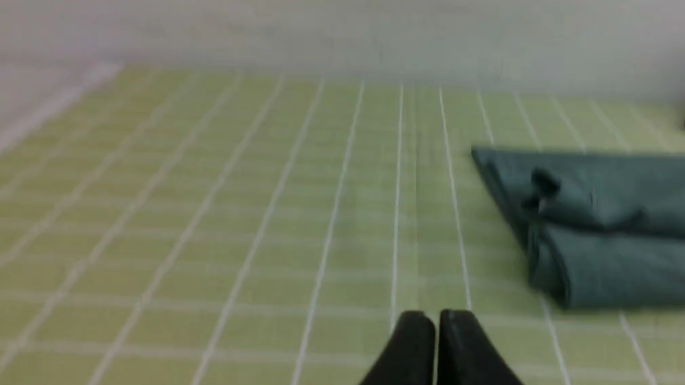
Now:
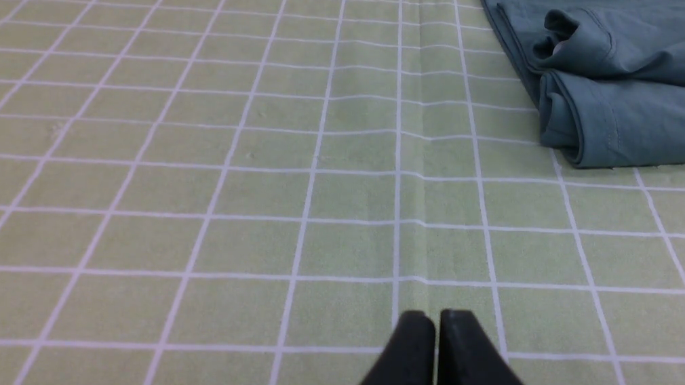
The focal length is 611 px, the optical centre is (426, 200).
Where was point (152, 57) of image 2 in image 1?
[166, 205]
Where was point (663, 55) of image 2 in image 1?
[641, 212]
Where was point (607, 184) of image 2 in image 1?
[594, 329]
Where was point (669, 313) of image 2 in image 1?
out of view
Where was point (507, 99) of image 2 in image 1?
[498, 246]
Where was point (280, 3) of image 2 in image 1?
[288, 158]
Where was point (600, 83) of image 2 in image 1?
[583, 235]
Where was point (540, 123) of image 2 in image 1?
[528, 269]
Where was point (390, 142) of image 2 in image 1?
[386, 285]
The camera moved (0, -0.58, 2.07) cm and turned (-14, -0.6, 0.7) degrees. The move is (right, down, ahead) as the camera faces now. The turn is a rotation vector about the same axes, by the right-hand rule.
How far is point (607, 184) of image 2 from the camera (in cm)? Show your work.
In image 1: (594, 329)
Lens distortion: small
With the camera's turn undone = (594, 329) rotated by (14, 0.6, -0.7) degrees = (598, 176)
Parallax in x = 598 - 607 = -9 px, too small to triangulate
Depth by eye ≈ 36.6 cm
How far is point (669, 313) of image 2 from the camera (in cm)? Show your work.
In image 1: out of view, so can't triangulate
Depth by eye ≈ 29.4 cm
